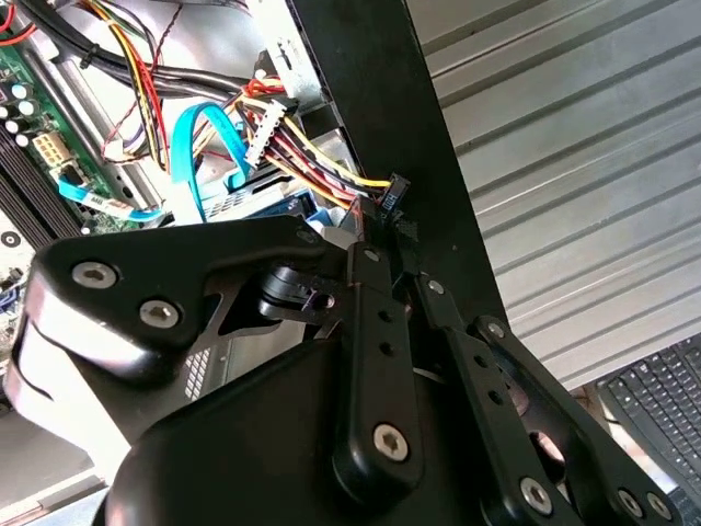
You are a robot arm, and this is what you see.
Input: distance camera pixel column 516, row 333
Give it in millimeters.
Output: 437
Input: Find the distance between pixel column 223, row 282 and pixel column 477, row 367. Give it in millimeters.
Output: 57
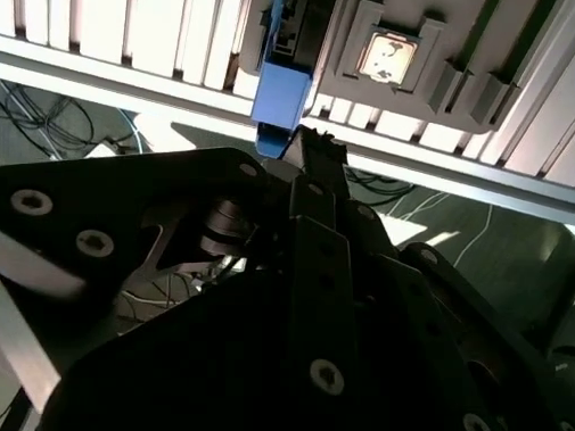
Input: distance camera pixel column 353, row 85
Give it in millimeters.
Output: 336
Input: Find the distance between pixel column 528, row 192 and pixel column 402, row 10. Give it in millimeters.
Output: 213
